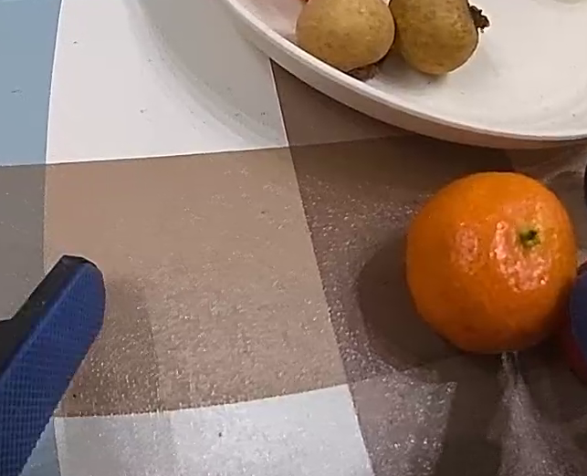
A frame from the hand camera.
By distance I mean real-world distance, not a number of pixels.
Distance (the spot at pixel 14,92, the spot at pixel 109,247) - 6.4 centimetres
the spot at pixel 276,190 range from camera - 16.4 centimetres
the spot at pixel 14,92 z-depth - 16.3 centimetres
